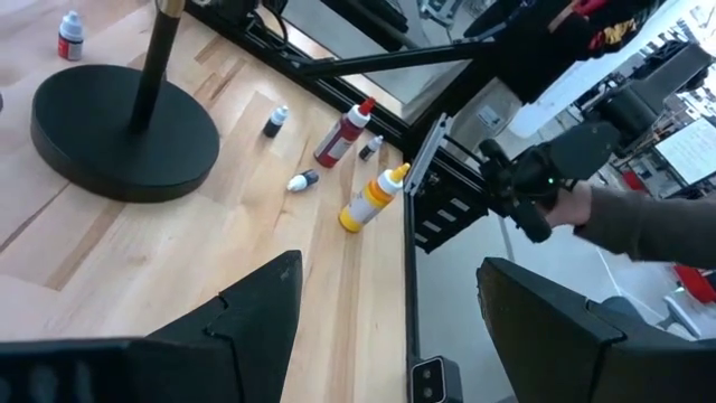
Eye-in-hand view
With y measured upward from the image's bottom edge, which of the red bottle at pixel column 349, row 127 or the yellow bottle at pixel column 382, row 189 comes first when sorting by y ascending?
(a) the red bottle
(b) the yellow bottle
b
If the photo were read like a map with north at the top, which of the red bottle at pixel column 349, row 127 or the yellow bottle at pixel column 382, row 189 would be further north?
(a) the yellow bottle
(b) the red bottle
b
